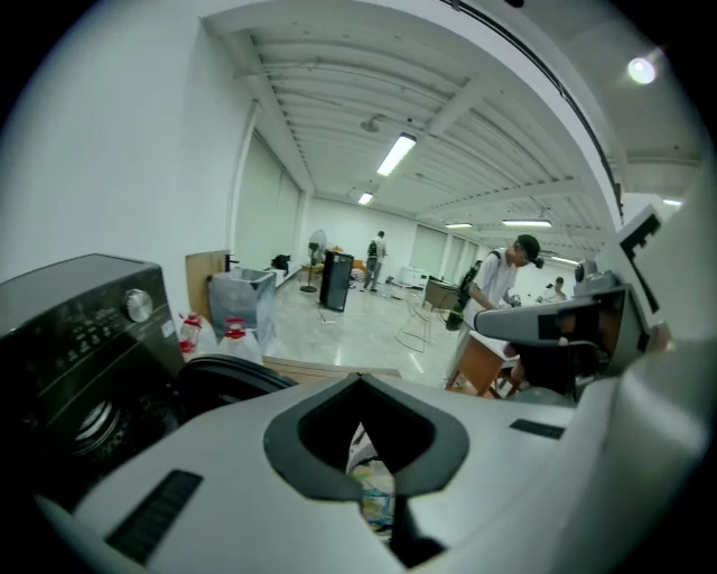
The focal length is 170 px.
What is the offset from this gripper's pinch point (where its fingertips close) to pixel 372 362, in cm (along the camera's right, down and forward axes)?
(16.8, 81.2, 179.9)

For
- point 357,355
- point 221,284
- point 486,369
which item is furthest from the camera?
point 357,355

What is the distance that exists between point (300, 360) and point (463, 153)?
3.52 metres

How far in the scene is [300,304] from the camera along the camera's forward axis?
3195 millimetres

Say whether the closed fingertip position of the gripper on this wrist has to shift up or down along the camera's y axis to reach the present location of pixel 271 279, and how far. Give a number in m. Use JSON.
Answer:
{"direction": "up", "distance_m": 0.158}

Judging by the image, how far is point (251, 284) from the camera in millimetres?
1320

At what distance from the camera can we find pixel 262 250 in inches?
117.72

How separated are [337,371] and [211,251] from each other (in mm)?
1688

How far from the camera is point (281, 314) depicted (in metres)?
2.63

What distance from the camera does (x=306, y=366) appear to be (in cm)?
153.3

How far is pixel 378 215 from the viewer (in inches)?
215.91

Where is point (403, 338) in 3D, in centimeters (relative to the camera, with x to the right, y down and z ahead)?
(75.7, 79.5, 267.0)

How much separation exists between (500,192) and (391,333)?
3.43m

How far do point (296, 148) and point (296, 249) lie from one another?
10.525 feet

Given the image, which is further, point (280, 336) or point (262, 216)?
point (262, 216)

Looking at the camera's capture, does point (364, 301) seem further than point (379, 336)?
Yes

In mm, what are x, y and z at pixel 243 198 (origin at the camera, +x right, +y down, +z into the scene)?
(-1571, -1252, 1925)

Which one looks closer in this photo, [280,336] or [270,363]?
[270,363]

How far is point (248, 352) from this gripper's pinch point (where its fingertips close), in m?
1.01

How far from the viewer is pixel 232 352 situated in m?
0.77

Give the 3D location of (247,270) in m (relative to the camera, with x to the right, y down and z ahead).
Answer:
(-1.255, -0.214, 1.729)

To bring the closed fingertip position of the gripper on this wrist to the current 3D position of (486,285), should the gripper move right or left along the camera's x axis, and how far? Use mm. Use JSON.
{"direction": "right", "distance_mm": 1135}

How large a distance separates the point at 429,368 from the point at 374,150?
139.61 inches

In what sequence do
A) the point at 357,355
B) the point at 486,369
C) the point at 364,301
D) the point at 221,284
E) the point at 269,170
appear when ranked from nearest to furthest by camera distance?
the point at 486,369 → the point at 221,284 → the point at 357,355 → the point at 269,170 → the point at 364,301

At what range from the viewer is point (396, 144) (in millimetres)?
1687

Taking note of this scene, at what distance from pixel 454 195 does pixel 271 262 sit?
464.4cm

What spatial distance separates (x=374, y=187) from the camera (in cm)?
446.1
